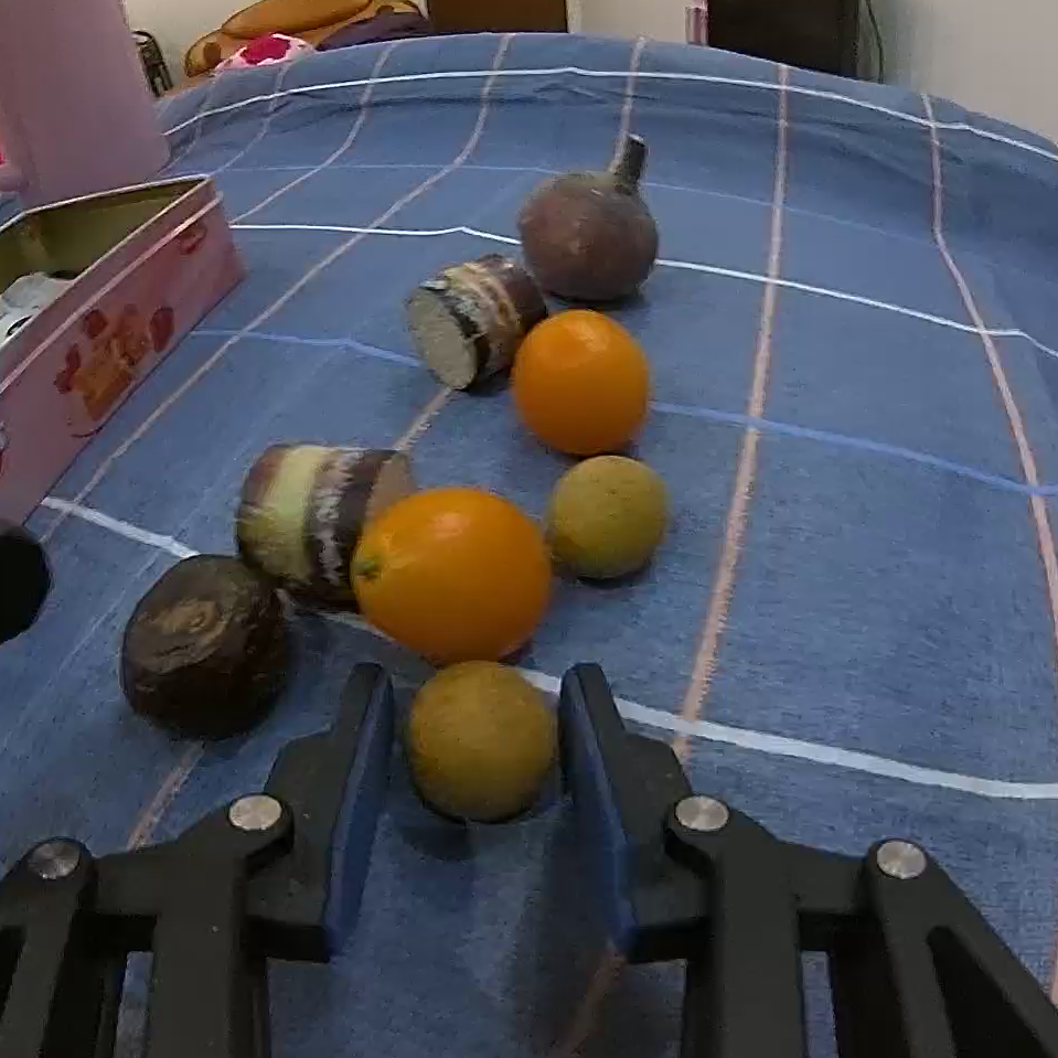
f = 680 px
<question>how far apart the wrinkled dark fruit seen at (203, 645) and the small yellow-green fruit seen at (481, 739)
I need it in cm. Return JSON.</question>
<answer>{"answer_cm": 5.4}</answer>
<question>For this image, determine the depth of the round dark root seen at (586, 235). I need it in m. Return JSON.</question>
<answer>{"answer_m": 0.202}</answer>
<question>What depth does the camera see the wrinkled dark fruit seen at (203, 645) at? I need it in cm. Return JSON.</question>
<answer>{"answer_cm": 11.7}</answer>
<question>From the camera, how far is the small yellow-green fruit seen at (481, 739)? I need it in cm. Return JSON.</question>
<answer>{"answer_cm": 10.0}</answer>
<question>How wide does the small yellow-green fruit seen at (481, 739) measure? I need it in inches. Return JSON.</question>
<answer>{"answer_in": 1.0}</answer>
